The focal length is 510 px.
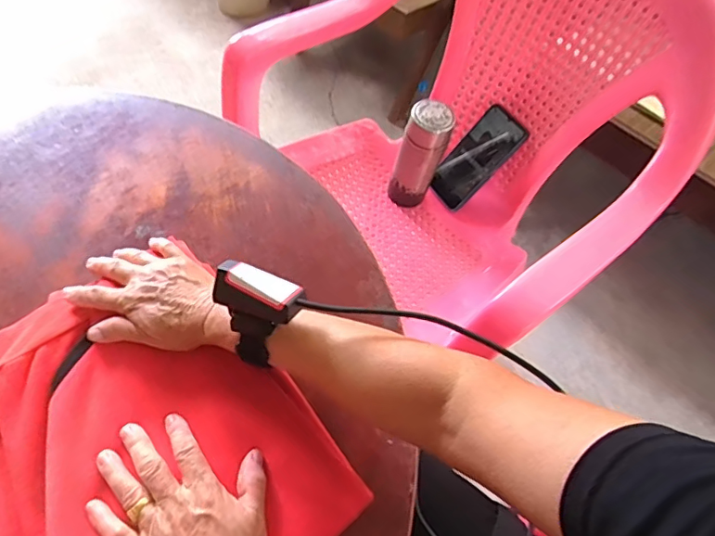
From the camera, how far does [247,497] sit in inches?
15.25

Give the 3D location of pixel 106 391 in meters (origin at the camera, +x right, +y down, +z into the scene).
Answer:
(-0.214, 0.104, 0.429)

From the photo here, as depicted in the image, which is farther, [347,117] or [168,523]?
[347,117]

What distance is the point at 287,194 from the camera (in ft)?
1.933

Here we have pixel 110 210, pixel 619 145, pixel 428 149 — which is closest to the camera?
pixel 110 210

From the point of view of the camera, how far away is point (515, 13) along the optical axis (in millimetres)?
703

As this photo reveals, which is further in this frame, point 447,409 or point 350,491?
point 350,491

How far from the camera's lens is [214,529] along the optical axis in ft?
1.196

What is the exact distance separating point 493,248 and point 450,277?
3.16 inches

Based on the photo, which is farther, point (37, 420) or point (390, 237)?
point (390, 237)

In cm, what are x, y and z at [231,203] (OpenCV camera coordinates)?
(-14.5, -7.4, 57.7)

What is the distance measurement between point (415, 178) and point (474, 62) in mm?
193

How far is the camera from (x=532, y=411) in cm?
31.3

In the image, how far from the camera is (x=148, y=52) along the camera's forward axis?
144.9cm

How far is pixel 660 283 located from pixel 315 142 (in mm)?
783

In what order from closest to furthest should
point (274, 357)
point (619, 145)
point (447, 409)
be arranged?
point (447, 409)
point (274, 357)
point (619, 145)

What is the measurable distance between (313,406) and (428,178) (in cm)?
43.6

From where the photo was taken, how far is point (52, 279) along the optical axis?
505 mm

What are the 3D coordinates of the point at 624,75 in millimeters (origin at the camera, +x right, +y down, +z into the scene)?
(323, -235, 637)

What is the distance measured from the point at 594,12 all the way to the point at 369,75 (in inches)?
34.39

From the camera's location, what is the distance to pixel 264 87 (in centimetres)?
138.7

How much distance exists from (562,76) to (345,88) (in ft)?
2.776

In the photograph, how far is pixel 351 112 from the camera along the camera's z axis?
1399mm
